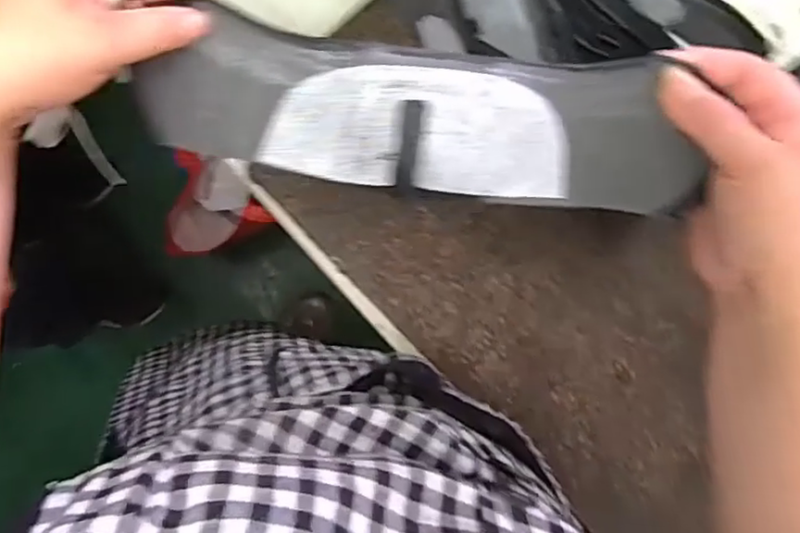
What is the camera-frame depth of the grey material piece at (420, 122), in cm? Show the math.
Opposite edges: (131, 81), (703, 155)
Real size parallel to the image plane ≈ 29.0 cm
Size in the image = √((703 - 131)² + (155 - 81)²) = 577 px
Focal length ≈ 630 px
Distance = focal length × real size / size in the image = 630 × 29.0 / 577 = 31.7 cm
